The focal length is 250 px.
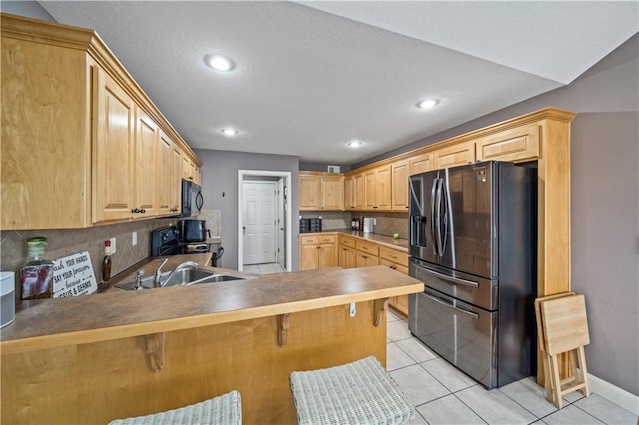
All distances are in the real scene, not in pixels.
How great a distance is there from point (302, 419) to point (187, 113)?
291 centimetres

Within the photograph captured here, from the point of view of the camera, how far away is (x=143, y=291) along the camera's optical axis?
3.71ft

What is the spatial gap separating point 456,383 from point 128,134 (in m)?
3.03

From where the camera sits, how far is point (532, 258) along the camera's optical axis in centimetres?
211

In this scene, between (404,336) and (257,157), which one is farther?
(257,157)

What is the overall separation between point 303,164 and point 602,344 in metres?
4.95

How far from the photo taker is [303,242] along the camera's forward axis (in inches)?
199

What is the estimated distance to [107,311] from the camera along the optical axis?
93cm

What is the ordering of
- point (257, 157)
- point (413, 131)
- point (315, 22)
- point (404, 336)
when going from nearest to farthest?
point (315, 22), point (404, 336), point (413, 131), point (257, 157)

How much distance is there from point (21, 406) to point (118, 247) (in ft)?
4.46

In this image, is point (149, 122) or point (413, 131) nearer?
point (149, 122)

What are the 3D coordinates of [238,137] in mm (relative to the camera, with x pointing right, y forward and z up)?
(-1188, 3650, 1100)

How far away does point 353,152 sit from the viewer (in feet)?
15.2

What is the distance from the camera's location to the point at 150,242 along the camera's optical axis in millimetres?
2812

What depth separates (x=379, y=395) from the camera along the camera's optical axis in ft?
3.25

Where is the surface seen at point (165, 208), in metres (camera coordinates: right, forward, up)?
(-1.38, 2.23, 0.04)

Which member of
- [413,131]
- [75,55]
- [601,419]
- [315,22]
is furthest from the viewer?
[413,131]

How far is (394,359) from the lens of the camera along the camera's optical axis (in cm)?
241

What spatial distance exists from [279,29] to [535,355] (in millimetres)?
3173

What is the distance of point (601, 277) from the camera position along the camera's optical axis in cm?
191

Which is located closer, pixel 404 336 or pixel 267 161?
pixel 404 336

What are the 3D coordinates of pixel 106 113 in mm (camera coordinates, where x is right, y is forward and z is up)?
(-1035, 1215, 483)

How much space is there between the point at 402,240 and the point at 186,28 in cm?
373
